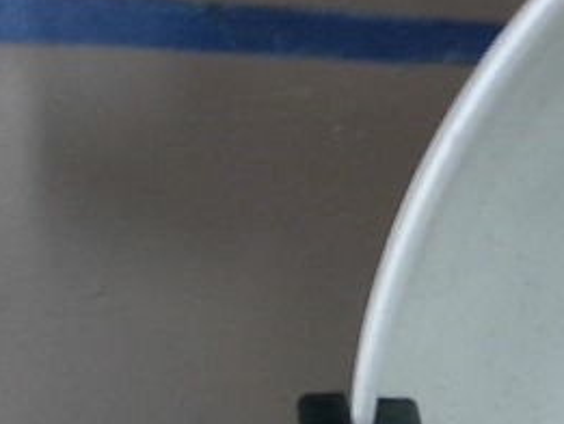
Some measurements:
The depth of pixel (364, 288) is 9 inches.
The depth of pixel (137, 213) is 8 inches.
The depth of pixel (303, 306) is 9 inches.
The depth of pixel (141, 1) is 8 inches.
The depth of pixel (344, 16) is 8 inches.
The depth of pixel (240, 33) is 8 inches.
